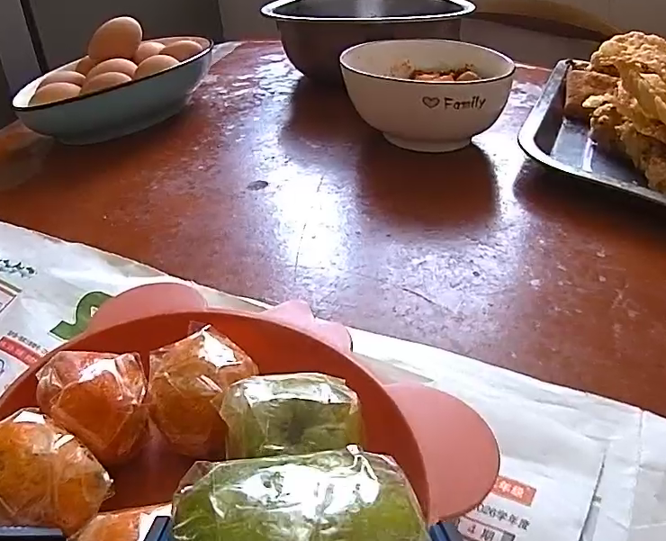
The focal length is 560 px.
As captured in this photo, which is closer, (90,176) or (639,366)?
(639,366)

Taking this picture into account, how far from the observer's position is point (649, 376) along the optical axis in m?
0.198

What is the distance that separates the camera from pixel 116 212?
0.326 m

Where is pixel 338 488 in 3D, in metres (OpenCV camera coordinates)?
(0.001, 0.041, 0.098)

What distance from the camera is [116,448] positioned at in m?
0.157

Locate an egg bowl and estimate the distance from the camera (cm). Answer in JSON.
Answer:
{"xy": [111, 81], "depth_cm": 40.2}

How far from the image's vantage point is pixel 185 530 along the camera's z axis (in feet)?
0.305

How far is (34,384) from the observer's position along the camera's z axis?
17.9cm

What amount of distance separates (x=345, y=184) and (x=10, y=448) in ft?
0.793

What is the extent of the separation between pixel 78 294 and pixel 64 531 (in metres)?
0.149

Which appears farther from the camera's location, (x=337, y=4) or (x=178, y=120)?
(x=337, y=4)

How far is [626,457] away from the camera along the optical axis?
0.165 m

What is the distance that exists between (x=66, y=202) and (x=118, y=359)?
0.222 metres

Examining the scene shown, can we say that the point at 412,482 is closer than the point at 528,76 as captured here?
Yes

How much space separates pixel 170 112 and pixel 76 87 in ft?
0.284

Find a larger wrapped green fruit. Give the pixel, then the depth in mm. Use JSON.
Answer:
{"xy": [300, 539], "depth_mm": 87}

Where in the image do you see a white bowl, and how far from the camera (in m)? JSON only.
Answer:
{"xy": [427, 90], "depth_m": 0.307}

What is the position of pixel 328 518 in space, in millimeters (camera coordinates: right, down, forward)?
(0, 44, 91)

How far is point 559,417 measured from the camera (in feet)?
0.597

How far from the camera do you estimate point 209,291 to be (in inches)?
9.86
